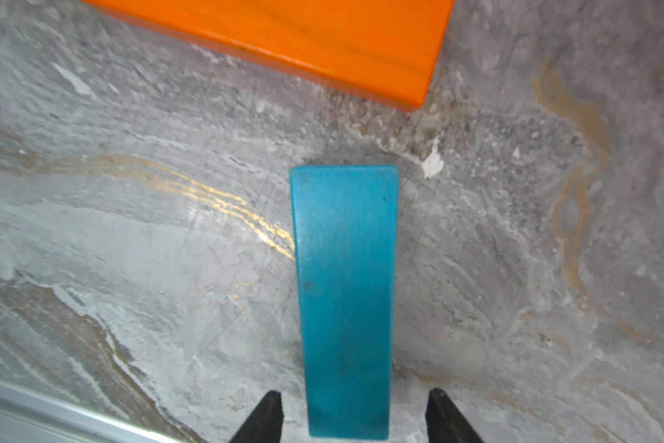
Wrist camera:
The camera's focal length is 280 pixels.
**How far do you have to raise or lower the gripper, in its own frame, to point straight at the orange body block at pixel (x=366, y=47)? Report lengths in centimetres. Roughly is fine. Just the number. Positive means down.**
-10

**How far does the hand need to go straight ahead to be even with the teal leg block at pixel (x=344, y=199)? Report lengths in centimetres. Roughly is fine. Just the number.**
1

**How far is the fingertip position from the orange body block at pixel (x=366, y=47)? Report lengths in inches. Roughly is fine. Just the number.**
4

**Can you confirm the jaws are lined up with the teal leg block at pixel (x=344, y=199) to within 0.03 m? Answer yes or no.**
no

